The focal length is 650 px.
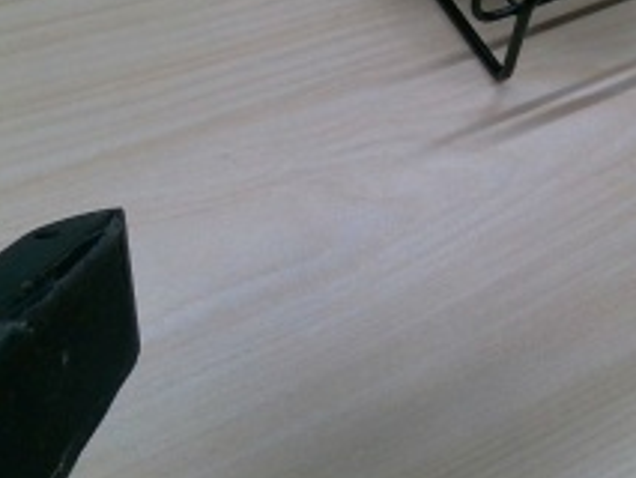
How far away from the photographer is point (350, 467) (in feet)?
0.568

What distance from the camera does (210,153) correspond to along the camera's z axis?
217 millimetres

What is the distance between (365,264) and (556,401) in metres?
0.067

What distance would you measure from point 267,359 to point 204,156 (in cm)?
7.1

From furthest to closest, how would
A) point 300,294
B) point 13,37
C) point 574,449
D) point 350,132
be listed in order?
point 13,37, point 350,132, point 300,294, point 574,449

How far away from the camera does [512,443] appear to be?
0.568 feet

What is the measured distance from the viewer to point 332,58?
23.3 cm

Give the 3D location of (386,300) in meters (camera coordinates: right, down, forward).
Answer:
(0.021, 0.018, 0.192)

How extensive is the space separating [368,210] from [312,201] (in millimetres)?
18

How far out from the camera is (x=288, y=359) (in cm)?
18.6

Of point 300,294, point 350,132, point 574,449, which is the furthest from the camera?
point 350,132

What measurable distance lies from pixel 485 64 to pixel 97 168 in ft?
0.454

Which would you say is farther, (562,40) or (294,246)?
(562,40)

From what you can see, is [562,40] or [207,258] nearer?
[207,258]

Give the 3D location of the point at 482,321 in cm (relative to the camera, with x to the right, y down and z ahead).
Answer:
(4.8, 2.4, 18.8)

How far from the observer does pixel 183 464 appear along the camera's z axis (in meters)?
0.176

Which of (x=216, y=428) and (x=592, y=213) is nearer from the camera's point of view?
(x=216, y=428)

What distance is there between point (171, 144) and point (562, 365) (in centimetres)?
14.1

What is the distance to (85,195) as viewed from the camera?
212mm

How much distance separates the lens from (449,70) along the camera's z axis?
0.229m

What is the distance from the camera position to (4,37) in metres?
0.242

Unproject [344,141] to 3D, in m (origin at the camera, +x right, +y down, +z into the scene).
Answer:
(0.010, -0.033, 0.217)

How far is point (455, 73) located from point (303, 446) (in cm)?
13.7
